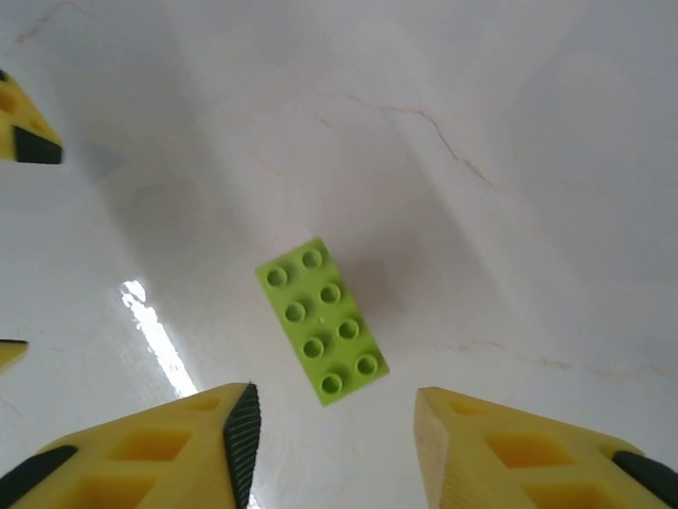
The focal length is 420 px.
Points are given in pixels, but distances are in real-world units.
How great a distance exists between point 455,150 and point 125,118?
0.229m

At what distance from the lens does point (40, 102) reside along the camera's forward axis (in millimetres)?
296

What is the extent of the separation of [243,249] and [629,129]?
266 millimetres

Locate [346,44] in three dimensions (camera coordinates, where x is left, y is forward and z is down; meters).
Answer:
(-0.007, 0.284, -0.144)

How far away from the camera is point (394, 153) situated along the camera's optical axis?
10.95 inches

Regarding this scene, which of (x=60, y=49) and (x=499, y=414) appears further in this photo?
(x=60, y=49)

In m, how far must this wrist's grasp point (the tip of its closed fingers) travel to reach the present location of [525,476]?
0.044

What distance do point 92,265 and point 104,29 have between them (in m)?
0.169

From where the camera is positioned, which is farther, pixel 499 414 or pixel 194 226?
pixel 194 226

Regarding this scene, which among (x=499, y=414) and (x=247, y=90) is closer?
(x=499, y=414)

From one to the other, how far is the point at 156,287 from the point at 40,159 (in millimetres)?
109

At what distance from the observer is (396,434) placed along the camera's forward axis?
0.884ft

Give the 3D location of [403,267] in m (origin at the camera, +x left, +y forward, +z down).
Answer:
(-0.043, 0.274, 0.009)

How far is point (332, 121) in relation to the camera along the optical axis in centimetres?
28.2

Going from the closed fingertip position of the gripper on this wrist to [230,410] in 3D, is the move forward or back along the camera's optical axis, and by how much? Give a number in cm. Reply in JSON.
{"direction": "back", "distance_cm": 1.7}

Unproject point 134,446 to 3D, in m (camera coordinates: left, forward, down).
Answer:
(0.034, 0.070, 0.033)

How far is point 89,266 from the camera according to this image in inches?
11.34

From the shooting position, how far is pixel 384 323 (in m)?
0.273

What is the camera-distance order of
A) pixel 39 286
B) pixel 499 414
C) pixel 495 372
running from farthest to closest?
pixel 39 286 → pixel 495 372 → pixel 499 414

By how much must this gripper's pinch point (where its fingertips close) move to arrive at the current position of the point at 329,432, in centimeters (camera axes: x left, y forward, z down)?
(0.6, 17.8, 8.3)

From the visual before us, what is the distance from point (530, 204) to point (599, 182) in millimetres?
46

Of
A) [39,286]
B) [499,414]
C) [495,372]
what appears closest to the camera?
[499,414]

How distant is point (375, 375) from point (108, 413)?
0.702ft

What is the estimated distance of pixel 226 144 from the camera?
28.6cm

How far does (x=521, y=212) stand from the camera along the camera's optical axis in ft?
0.889

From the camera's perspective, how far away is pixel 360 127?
28.0 centimetres

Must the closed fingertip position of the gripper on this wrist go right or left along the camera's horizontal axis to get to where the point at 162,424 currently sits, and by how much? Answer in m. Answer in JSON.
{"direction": "left", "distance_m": 0.032}
